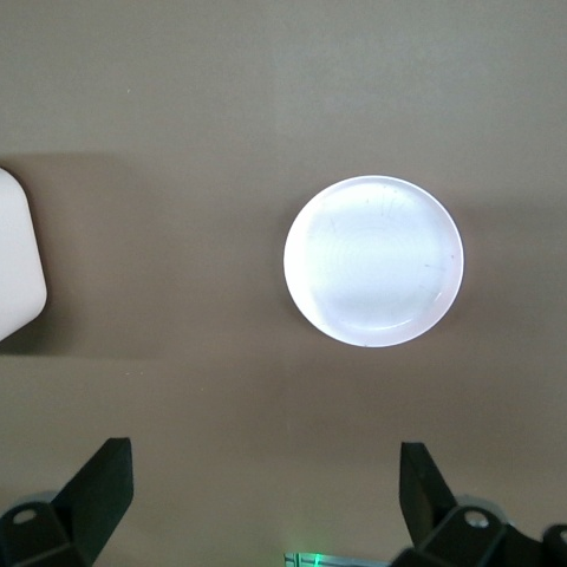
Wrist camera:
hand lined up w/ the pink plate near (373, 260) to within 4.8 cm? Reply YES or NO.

NO

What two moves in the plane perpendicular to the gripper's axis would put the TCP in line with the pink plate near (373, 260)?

Shift 0.092 m right and 0.048 m up.

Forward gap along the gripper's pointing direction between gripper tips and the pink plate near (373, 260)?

Around 0.329 m forward.

